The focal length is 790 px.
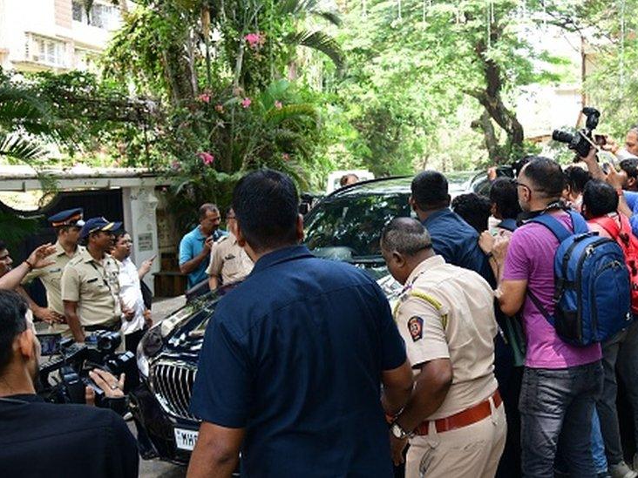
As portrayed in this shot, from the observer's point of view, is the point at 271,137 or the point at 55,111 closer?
the point at 55,111

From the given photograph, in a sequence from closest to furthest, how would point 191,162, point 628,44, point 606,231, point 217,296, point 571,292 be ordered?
1. point 571,292
2. point 606,231
3. point 217,296
4. point 191,162
5. point 628,44

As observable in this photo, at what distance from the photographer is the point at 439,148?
3899 cm

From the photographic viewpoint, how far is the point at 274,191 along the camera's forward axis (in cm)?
242

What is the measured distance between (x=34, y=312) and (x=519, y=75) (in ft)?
58.5

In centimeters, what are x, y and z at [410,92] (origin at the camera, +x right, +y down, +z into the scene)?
(253, -407, 2183)

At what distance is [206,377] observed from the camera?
2.27m

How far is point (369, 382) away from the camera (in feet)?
7.98

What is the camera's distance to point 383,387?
8.88ft

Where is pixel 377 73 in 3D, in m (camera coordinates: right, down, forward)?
(1.63, -4.58, 21.78)

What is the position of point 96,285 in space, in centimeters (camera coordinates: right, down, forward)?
(-168, 35, 606)

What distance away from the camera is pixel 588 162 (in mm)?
5413

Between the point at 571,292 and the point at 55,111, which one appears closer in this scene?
the point at 571,292

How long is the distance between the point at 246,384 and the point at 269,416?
130 mm

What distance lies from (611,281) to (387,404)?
60.0 inches

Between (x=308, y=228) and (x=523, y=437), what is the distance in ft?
10.5

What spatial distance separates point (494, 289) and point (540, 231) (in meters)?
0.80

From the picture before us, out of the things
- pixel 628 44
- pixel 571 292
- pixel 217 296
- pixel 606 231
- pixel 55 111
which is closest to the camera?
pixel 571 292

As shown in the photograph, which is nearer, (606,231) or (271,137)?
(606,231)

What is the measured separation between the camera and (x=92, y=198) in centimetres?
1317

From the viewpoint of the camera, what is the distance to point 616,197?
460cm

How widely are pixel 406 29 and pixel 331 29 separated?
4410mm

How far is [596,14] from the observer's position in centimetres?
2138
